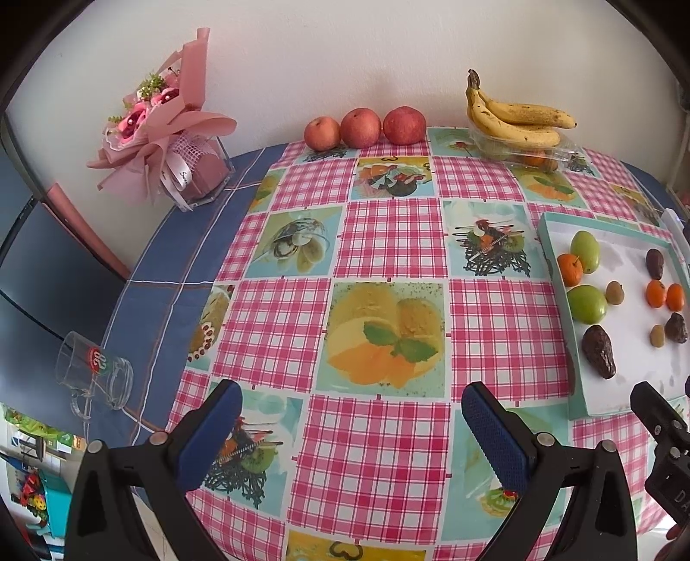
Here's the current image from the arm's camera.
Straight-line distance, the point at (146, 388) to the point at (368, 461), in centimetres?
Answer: Approximately 29.9 cm.
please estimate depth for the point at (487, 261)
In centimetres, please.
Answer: It's about 25.5 cm away.
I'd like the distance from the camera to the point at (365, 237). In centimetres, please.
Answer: Roughly 30.4 cm from the viewpoint.
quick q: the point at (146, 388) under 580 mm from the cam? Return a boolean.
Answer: True
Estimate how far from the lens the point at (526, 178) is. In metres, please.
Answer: The depth is 0.300 m.
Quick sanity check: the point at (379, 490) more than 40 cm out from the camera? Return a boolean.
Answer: False
